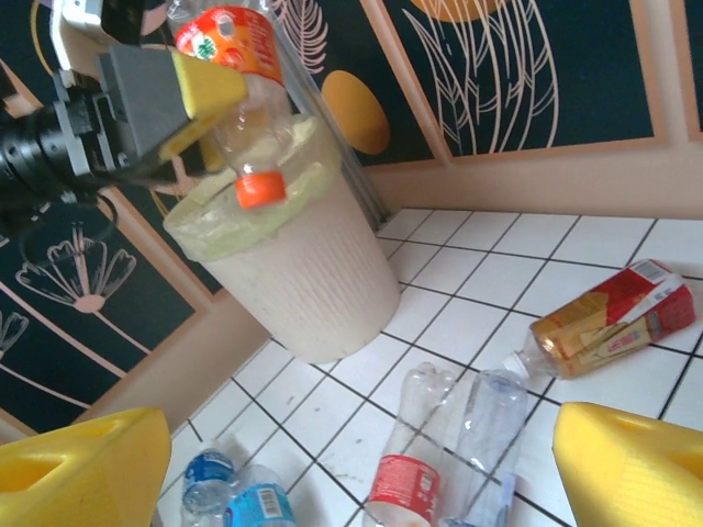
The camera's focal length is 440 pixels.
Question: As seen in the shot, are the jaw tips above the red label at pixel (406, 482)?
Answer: Yes.

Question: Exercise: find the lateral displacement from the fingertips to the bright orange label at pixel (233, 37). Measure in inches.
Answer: That's 2.8 inches left.

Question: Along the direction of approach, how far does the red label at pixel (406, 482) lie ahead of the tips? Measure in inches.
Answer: Around 7.7 inches to go.

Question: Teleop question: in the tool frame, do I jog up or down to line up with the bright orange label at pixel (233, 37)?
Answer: Move the gripper up.

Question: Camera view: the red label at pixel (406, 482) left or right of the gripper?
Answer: I'd say right.

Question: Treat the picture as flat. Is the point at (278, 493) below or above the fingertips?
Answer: The point at (278, 493) appears below the fingertips in the picture.

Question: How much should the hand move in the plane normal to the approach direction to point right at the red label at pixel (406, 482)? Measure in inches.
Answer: It's 1.9 inches right and 10.9 inches down in the gripper's frame.

